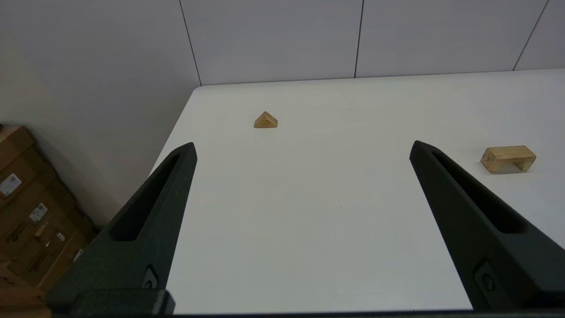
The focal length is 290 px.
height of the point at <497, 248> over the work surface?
255 millimeters
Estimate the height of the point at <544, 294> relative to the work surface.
256 millimeters
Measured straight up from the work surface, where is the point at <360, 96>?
0 millimeters
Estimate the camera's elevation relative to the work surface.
320 millimeters
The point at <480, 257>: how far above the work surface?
247 millimeters
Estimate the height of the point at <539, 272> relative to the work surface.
258 millimeters
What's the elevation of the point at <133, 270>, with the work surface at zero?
260 millimeters
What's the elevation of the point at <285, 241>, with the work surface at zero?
0 millimeters
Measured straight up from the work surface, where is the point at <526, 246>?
257 millimeters
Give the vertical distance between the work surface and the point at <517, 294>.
252 millimeters
